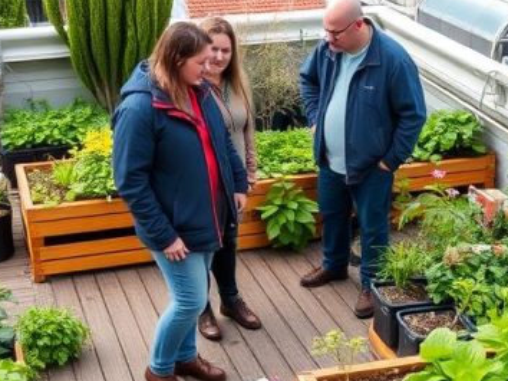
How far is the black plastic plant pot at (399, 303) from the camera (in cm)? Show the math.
Opposite edges: (394, 285), (394, 350)
Actual size ≈ 27.5 cm
Apparent size = 350 − 285 = 65 px
Focal length ≈ 990 px
Depth = focal length × actual size / apparent size = 990 × 27.5 / 65 = 418.8 cm
